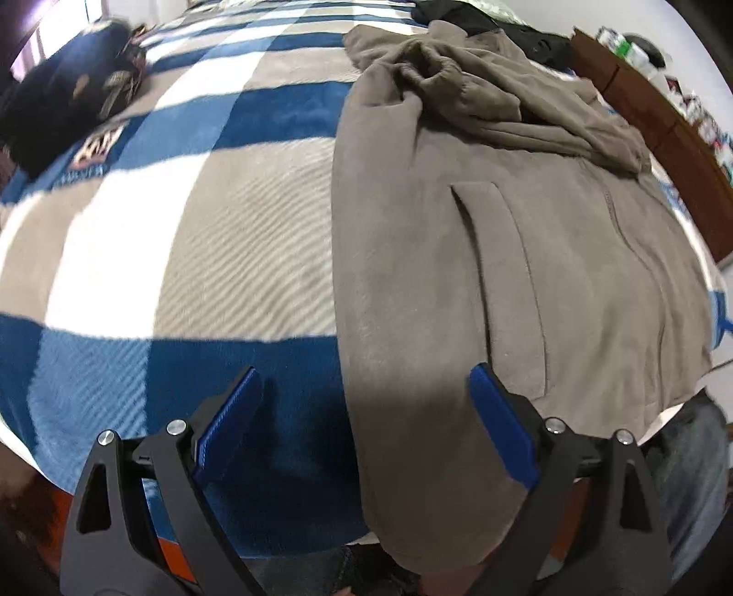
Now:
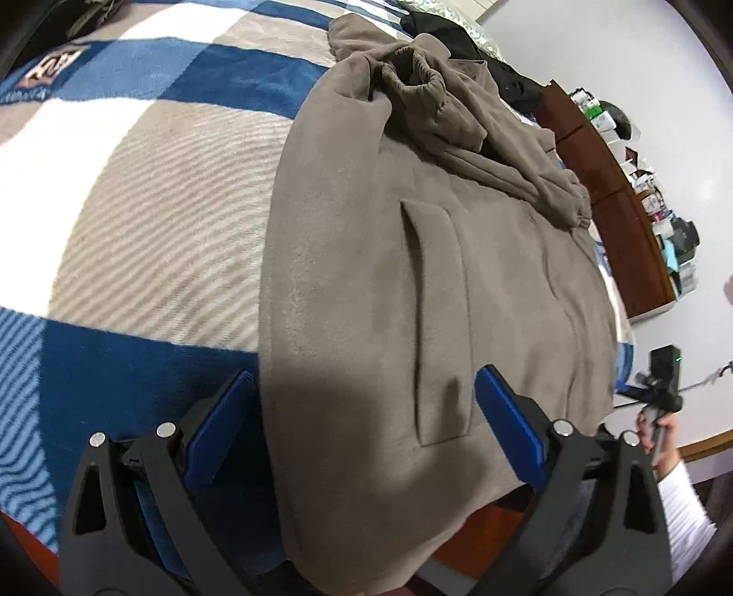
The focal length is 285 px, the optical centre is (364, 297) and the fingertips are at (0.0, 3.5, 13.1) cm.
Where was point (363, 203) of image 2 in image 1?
[412, 195]
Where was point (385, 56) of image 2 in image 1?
[400, 57]
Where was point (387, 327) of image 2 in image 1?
[453, 301]
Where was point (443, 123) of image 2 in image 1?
[471, 103]
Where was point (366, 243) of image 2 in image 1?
[421, 229]
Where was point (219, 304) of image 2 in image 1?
[300, 303]
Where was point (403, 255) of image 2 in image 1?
[461, 234]
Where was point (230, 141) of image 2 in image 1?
[286, 171]
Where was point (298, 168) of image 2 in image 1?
[346, 180]
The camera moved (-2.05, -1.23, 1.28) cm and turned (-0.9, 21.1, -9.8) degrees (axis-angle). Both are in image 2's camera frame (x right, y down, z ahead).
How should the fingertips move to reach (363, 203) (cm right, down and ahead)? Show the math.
In image 1: (412, 195)
Lens distortion: too large to triangulate
Depth ~ 14.6 cm
Right of the camera ~ 0.0 cm
Down from the camera ~ -5.0 cm
From the fingertips = (right, down, depth) - fingertips = (0.0, -5.0, 14.6) - (0.0, 3.5, 13.1) = (0.0, -8.5, 1.5) cm
Between the fingers? no
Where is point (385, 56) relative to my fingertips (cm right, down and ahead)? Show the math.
In image 1: (400, 57)
Lens distortion: too large to triangulate
Depth ~ 18.8 cm
Right of the camera ~ 1.9 cm
Down from the camera ~ -21.9 cm
From the fingertips = (right, down, depth) - fingertips = (1.9, -21.9, 18.8) - (0.0, 3.5, 13.1) = (1.9, -25.4, 5.7) cm
Between the fingers? no
